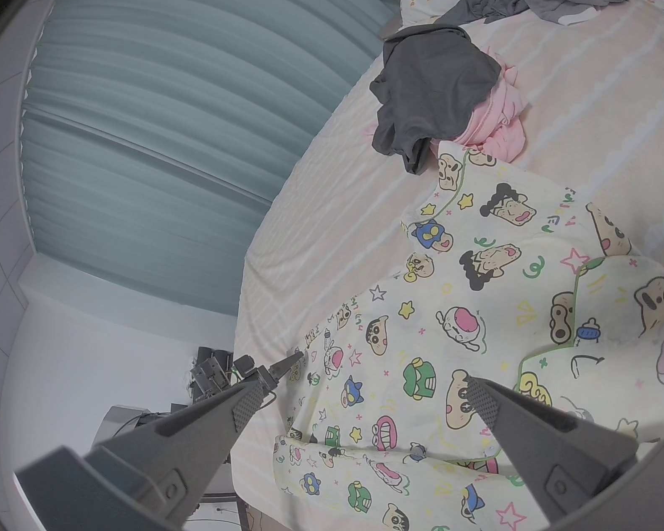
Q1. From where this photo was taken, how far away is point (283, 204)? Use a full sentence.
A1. The estimated depth of point (283, 204) from the camera is 106.5 cm.

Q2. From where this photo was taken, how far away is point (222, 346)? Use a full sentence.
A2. The estimated depth of point (222, 346) from the camera is 229.7 cm.

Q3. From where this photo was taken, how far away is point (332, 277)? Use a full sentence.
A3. The estimated depth of point (332, 277) from the camera is 43.7 cm.

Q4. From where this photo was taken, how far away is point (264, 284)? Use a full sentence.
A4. The estimated depth of point (264, 284) from the camera is 87.1 cm.

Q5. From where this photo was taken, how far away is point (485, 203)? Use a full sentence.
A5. The estimated depth of point (485, 203) from the camera is 19.8 cm.

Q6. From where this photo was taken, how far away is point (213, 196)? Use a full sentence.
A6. The estimated depth of point (213, 196) from the camera is 149.0 cm.

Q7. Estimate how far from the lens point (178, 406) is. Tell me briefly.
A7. The camera's distance to point (178, 406) comes out to 177.2 cm.

